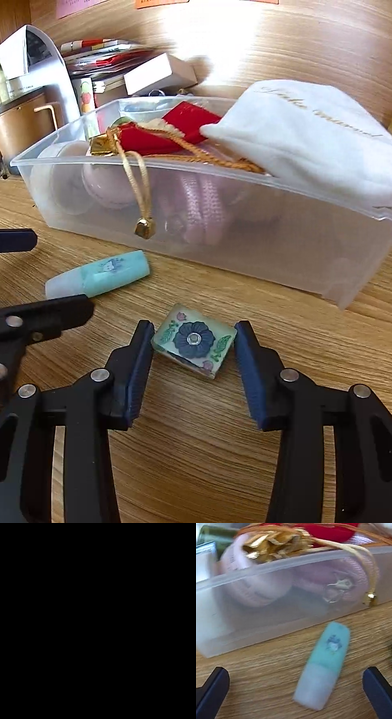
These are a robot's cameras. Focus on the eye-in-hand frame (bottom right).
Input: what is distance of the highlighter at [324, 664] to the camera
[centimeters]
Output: ~11.9 centimeters
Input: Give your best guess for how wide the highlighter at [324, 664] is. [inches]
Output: ~1.0 inches
